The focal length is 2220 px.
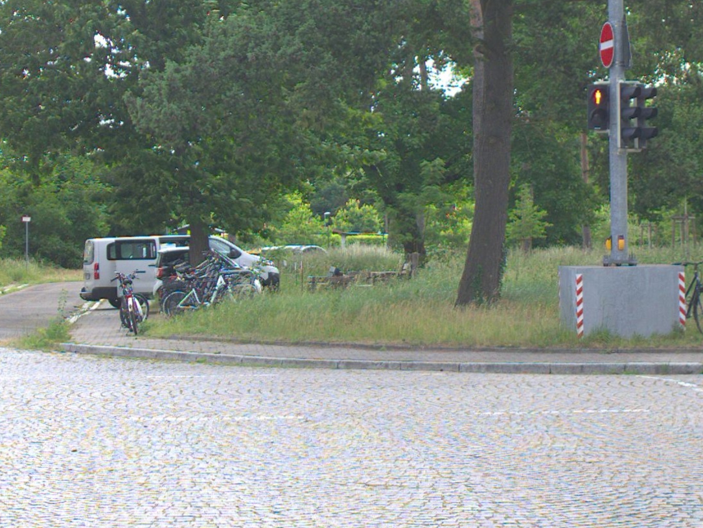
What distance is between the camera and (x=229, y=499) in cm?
1338

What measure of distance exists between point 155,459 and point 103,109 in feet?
106

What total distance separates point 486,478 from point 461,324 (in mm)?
16476

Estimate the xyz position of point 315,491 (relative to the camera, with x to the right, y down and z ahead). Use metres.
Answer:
(-0.22, 1.41, 13.82)

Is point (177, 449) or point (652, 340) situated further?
point (652, 340)

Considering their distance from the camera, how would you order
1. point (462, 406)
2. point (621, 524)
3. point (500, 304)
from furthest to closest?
point (500, 304) → point (462, 406) → point (621, 524)

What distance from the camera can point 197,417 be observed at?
1969cm

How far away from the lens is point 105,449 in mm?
16604

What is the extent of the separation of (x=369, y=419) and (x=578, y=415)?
6.02 feet

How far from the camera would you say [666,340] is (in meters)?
28.8

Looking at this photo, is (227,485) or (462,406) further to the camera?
(462,406)

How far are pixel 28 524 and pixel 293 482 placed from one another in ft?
8.69

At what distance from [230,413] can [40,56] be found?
30.0 meters

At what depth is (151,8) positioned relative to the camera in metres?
46.5

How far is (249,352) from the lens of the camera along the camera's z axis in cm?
3083

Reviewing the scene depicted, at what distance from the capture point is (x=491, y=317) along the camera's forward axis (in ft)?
102

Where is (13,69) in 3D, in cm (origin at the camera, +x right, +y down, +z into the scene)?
(-734, -420, 4805)

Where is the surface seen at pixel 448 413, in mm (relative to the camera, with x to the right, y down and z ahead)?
(852, 1314, 19722)

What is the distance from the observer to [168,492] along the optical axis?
45.1ft

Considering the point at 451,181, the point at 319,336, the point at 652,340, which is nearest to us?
the point at 652,340

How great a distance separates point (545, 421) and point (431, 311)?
1577 cm

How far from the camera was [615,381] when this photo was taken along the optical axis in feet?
78.7

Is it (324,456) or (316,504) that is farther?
(324,456)
